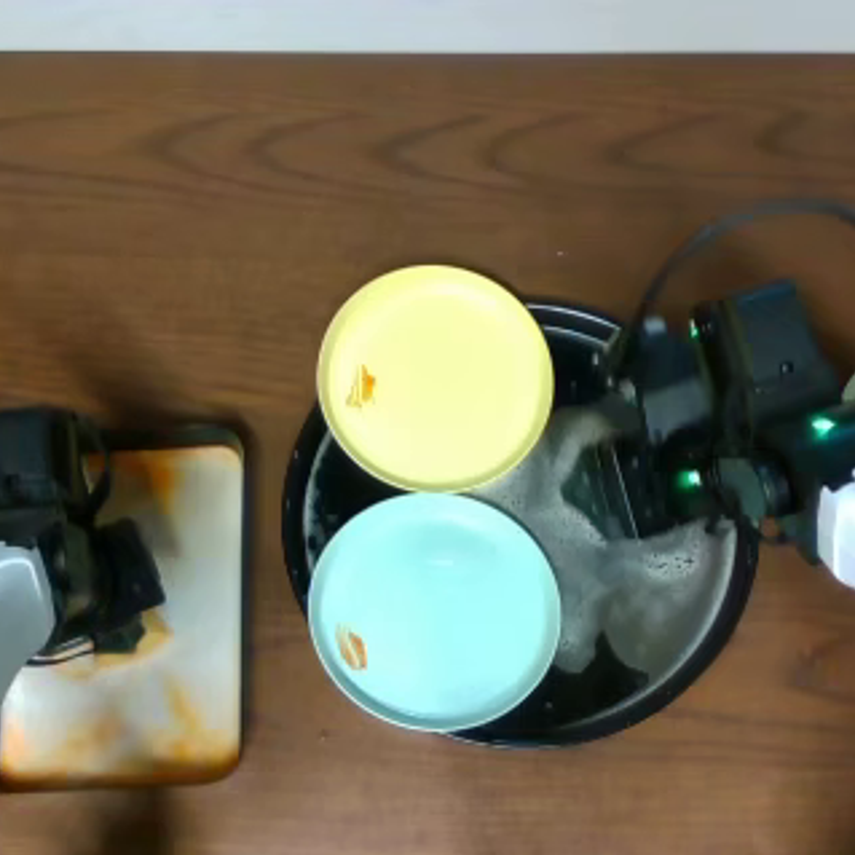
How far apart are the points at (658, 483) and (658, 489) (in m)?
0.004
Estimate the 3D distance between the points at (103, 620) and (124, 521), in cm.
6.8
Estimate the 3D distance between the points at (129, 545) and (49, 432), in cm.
12.1
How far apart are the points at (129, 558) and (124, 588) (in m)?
0.020
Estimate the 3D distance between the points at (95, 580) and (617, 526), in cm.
32.7
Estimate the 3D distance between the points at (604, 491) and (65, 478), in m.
0.329
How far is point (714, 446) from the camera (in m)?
0.706
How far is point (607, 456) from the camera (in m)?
0.751
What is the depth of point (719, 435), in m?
0.709
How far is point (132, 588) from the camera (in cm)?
82.0
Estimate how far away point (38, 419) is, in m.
0.712
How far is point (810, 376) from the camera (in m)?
0.648
